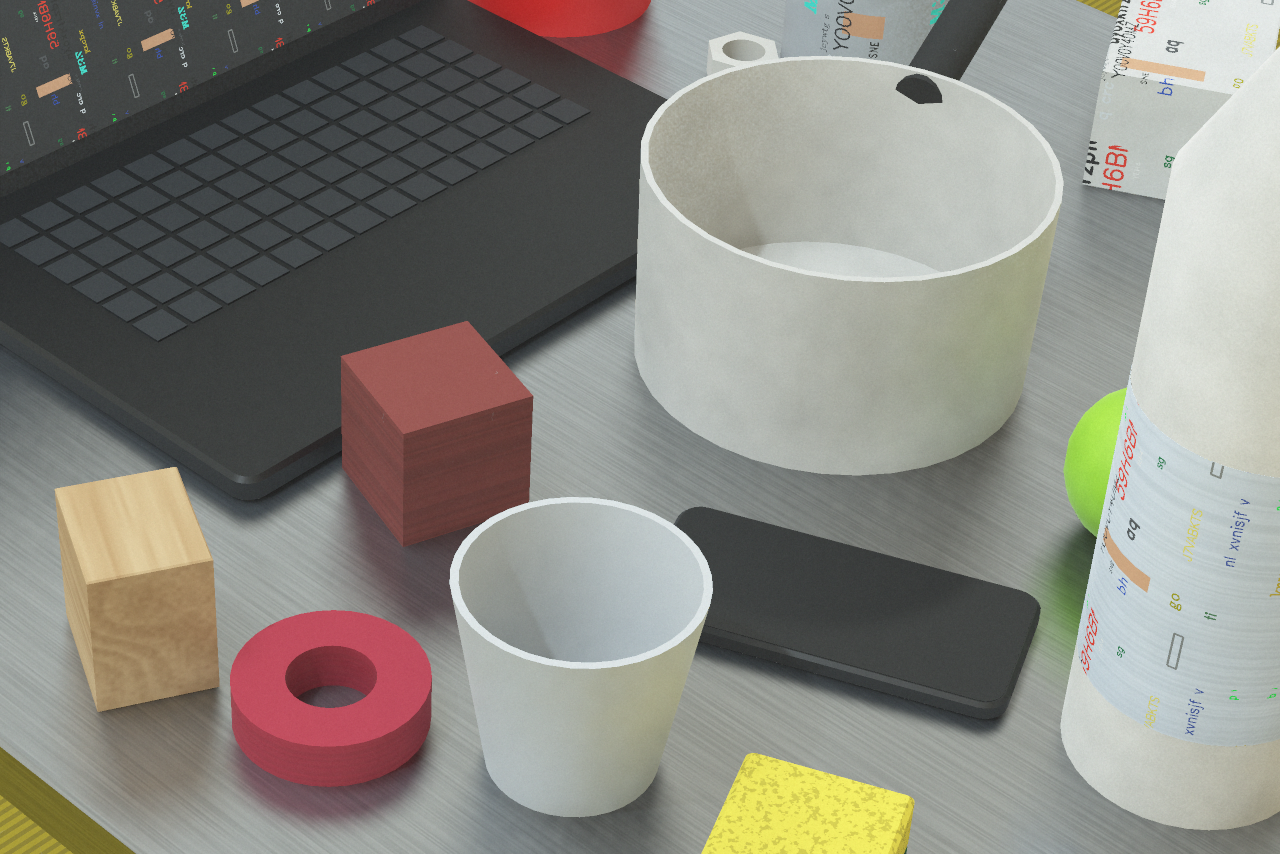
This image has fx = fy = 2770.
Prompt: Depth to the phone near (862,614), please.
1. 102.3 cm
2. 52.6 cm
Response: 1

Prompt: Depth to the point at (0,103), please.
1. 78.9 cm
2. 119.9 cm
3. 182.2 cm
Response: 2

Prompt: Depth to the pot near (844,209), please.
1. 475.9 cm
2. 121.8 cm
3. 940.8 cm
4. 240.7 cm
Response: 2

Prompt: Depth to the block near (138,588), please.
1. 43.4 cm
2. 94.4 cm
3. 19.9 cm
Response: 2

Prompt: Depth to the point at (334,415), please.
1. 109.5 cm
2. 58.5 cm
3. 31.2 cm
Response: 1

